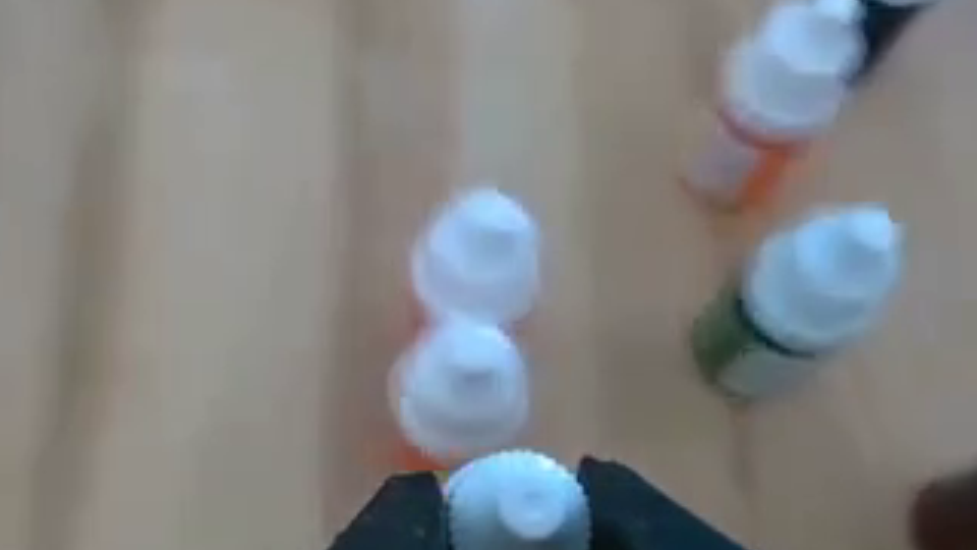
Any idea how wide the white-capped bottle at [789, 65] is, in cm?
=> Approximately 2.0 centimetres
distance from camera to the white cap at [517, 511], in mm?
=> Approximately 93 millimetres
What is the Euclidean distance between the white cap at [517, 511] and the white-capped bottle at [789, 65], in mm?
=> Approximately 95 millimetres
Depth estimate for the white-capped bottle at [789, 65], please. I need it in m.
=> Approximately 0.151 metres
